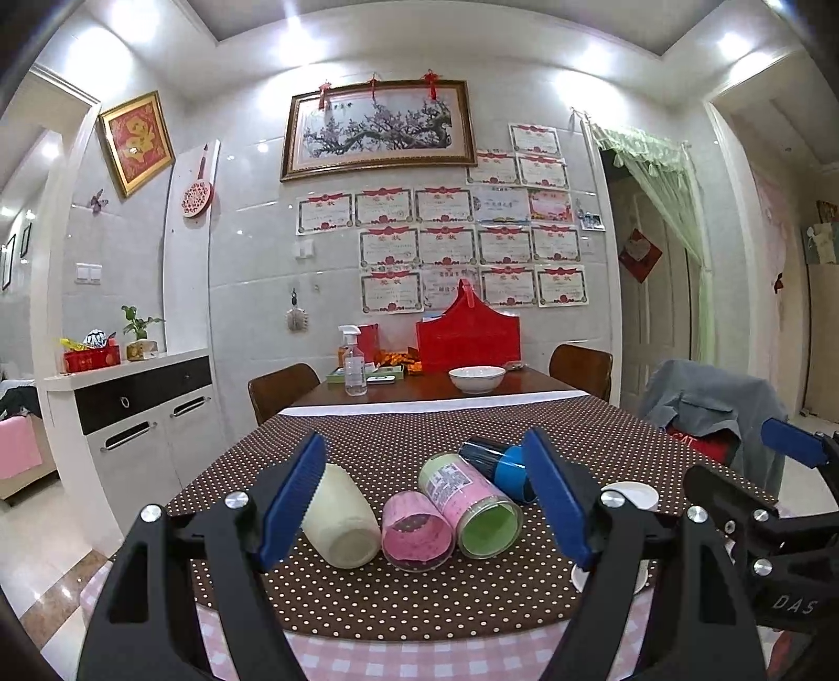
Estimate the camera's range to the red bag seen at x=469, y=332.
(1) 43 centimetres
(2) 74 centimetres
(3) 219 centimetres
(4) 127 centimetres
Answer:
4
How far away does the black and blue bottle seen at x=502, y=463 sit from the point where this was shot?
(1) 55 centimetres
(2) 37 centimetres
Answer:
2
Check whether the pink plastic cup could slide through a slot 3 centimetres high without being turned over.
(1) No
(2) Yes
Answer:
1
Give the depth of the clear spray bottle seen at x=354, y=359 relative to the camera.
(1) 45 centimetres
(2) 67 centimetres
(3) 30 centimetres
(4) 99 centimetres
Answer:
4
